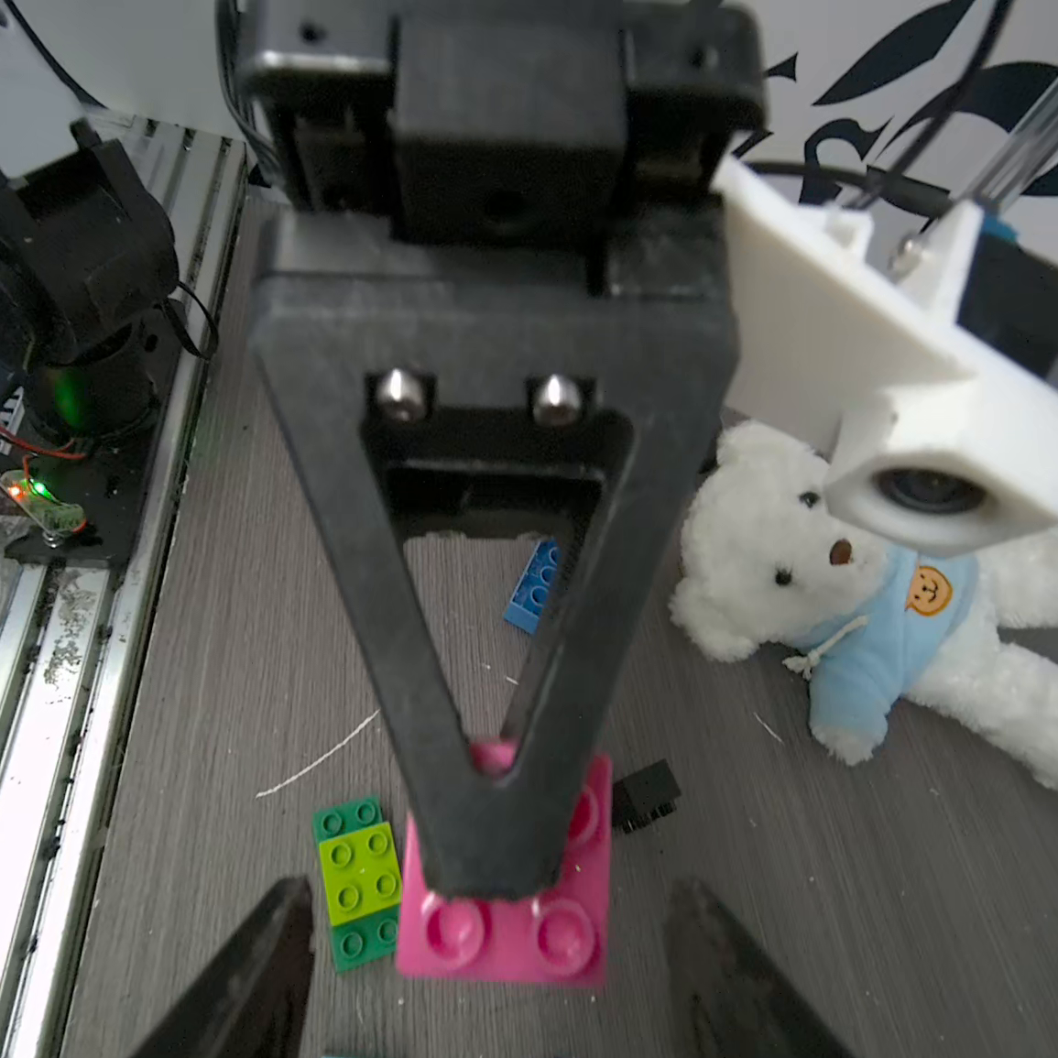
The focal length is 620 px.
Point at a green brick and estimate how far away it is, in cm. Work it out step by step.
Location: (343, 818)
Edge pixels: (313, 829), (379, 806)
Size in the image = sqrt((379 - 313)**2 + (829 - 806)**2) = 70 px
Physical size ~ 3.2 cm
Distance from the camera = focal length * physical size / size in the image = 620 * 3.2 / 70 = 28.3 cm
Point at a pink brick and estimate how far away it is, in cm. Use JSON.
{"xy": [538, 941], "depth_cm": 9.4}
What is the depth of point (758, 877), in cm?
34.8
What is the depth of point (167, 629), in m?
0.336
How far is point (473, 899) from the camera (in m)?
0.090
